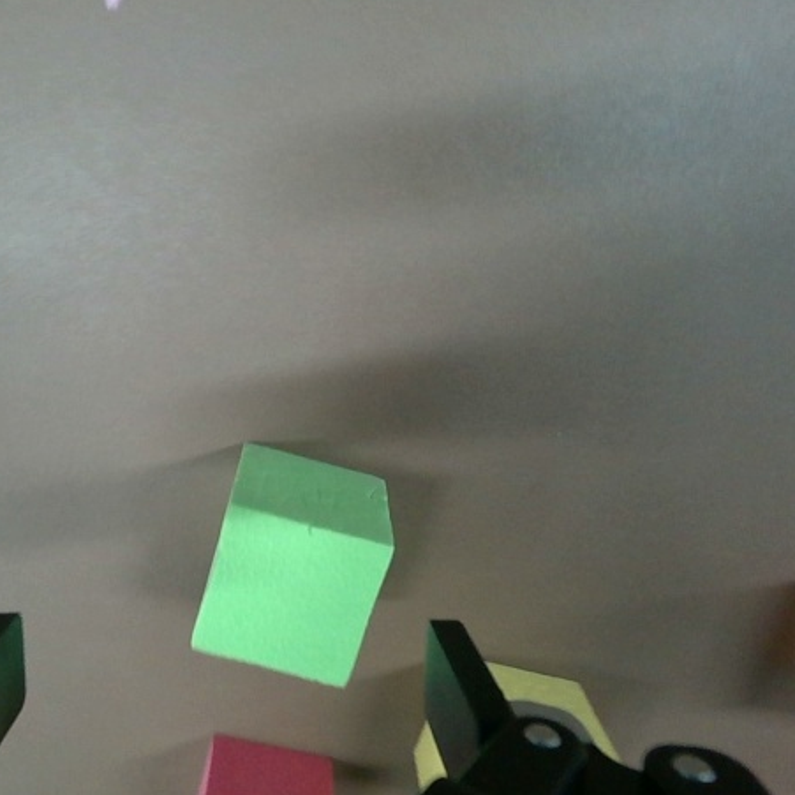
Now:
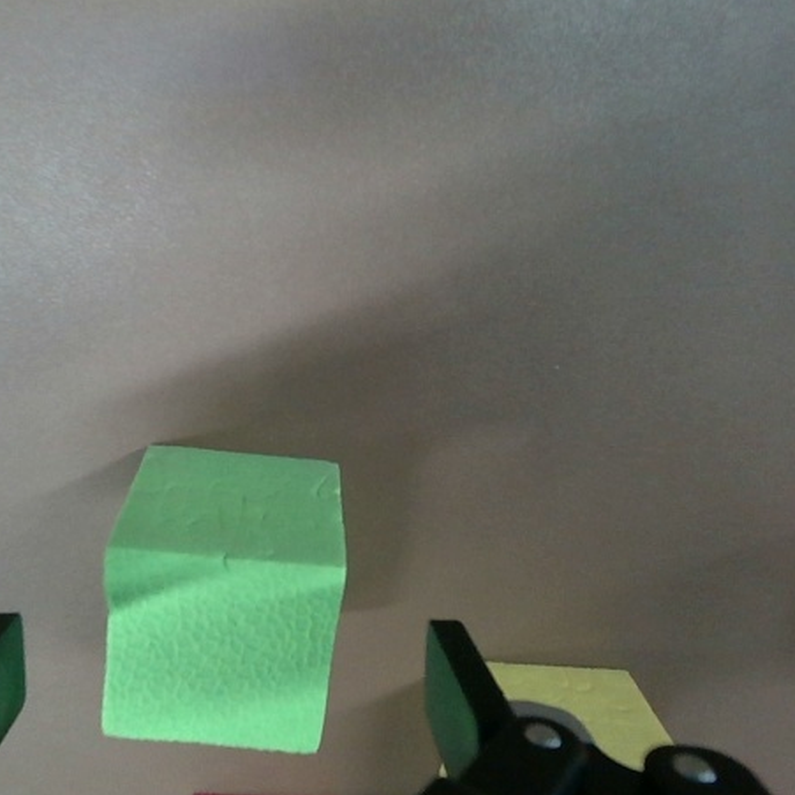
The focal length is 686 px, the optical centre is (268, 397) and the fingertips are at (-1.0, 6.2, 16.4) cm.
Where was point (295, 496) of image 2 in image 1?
[355, 496]
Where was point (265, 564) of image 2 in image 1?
[337, 535]
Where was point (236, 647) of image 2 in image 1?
[304, 594]
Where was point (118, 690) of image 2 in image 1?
[211, 615]
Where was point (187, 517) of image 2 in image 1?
[281, 496]
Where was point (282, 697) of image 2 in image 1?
[329, 636]
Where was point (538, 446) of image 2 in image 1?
[538, 490]
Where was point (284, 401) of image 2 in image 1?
[350, 424]
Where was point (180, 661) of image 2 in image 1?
[261, 599]
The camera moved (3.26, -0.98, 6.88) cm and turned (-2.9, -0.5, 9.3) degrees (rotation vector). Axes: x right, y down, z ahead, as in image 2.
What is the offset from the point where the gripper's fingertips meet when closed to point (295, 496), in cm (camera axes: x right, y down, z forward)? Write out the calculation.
Match in image 1: (355, 496)
Lens distortion: small
Without the rotation = (355, 496) rotated by (2.9, 0.5, -9.3) degrees = (373, 445)
Parallax in x = 373 − 295 = 78 px
Pixels from centre = 373 − 268 = 105 px
Depth = (focal length × move right − pixels from centre × move ahead) / parallax = (686 × 3.26 − 105 × 6.88) / 78 = (2236.36 − 722.4) / 78 = 1513.96 / 78 = 19.4 cm
Right of the camera = (x − centre x) × depth / focal length = (295 − 268) × 19.4 / 686 = 0.8 cm
Down from the camera = (y − centre y) × depth / focal length = (496 − 397) × 19.4 / 686 = 2.8 cm
From the fingertips = (right, down, depth) − fingertips = (0.8, 2.8, 19.4) − (-1.0, 6.2, 16.4) = (1.8, -3.4, 3.0) cm
Would the fingertips close on that exact spot? no
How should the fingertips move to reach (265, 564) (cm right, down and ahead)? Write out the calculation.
Match in image 1: (337, 535)
Lens distortion: small
Without the rotation = (337, 535) rotated by (2.9, 0.5, -9.3) degrees = (361, 486)
Parallax in x = 361 − 265 = 96 px
Pixels from centre = 361 − 268 = 93 px
Depth = (focal length × move right − pixels from centre × move ahead) / parallax = (686 × 3.26 − 93 × 6.88) / 96 = (2236.36 − 639.84) / 96 = 1596.52 / 96 = 16.6 cm
Right of the camera = (x − centre x) × depth / focal length = (265 − 268) × 16.6 / 686 = -0.1 cm
Down from the camera = (y − centre y) × depth / focal length = (564 − 397) × 16.6 / 686 = 4.0 cm
From the fingertips = (right, down, depth) − fingertips = (-0.1, 4.0, 16.6) − (-1.0, 6.2, 16.4) = (0.9, -2.2, 0.2) cm
Would the fingertips close on that exact spot? no
